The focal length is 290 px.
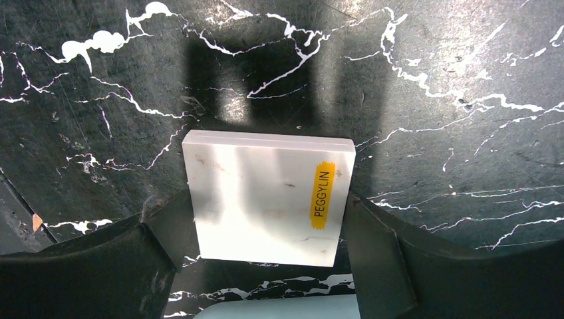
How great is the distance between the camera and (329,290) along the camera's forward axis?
0.195m

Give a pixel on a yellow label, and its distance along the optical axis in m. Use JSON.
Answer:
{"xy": [322, 192], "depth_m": 0.135}

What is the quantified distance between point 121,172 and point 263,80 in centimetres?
9.2

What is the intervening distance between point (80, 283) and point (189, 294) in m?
0.162

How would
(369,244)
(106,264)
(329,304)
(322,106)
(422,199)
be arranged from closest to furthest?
(106,264)
(369,244)
(322,106)
(422,199)
(329,304)

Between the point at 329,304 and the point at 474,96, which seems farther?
the point at 329,304

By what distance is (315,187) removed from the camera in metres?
0.133

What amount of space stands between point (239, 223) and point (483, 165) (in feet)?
0.406

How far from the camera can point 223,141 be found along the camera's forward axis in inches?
5.00

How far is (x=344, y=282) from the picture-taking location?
0.190 metres

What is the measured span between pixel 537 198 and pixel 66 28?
23.2 centimetres

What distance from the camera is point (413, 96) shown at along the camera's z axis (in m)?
0.122

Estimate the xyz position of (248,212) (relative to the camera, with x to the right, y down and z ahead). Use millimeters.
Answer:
(-17, 25, 144)

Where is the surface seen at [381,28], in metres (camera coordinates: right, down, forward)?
(0.038, -0.051, 0.109)

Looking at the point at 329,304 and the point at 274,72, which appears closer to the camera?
the point at 274,72

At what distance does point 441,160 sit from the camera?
138 mm

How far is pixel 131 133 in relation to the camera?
0.139m

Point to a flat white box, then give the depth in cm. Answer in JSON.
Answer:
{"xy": [266, 179], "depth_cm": 13.3}

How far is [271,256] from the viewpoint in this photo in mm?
161
